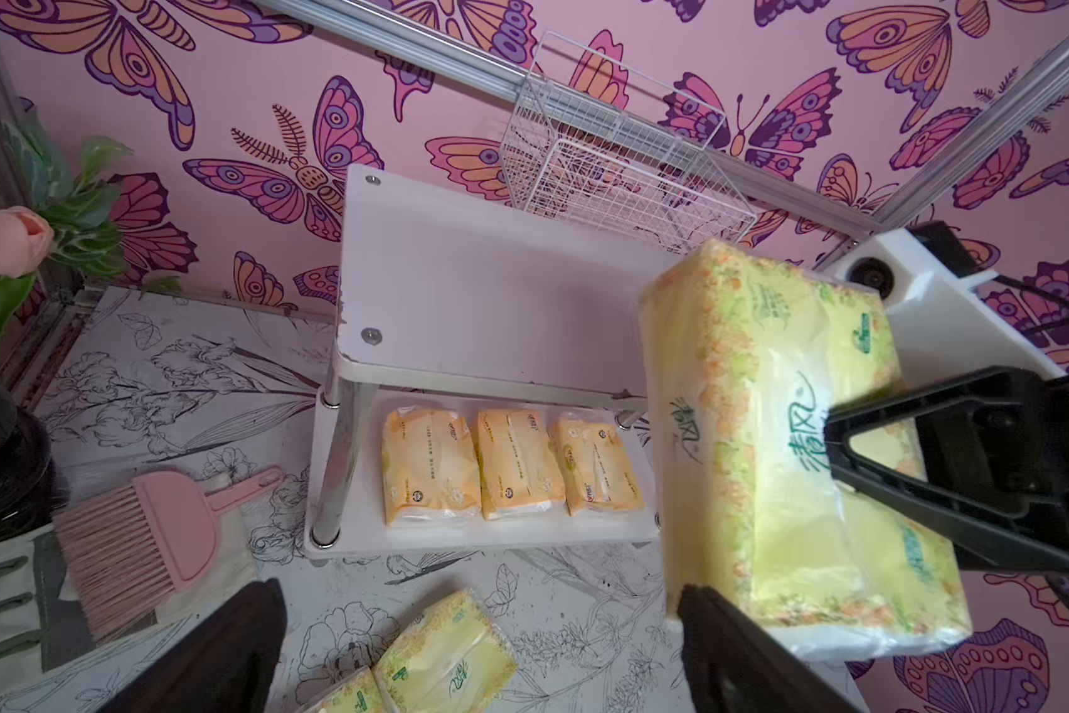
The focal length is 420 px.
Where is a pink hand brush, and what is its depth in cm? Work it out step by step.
Location: (140, 540)
Edges: (147, 473), (199, 578)
Apparent size = sqrt((199 - 147)^2 + (578 - 473)^2) = 117 px
True size: about 11.6 cm
Depth = focal length * true size / apparent size = 420 * 11.6 / 117 = 41.6 cm
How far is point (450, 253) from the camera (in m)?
0.307
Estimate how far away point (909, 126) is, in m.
0.628
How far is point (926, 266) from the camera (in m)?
0.175
